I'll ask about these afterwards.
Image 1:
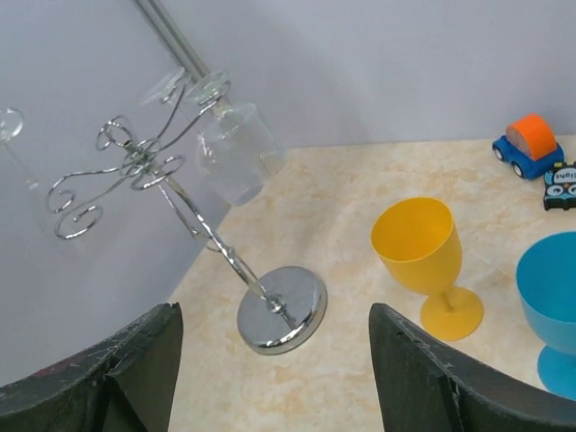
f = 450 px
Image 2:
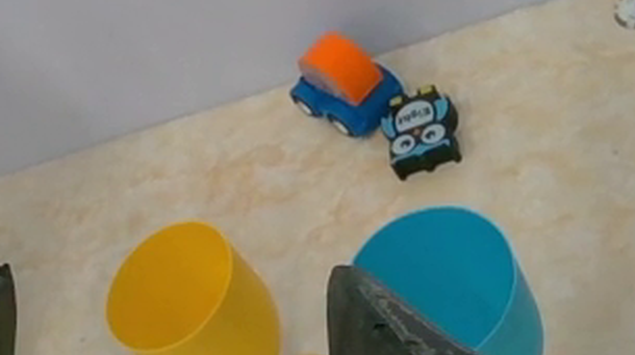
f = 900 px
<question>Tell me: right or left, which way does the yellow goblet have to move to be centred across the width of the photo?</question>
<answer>right</answer>
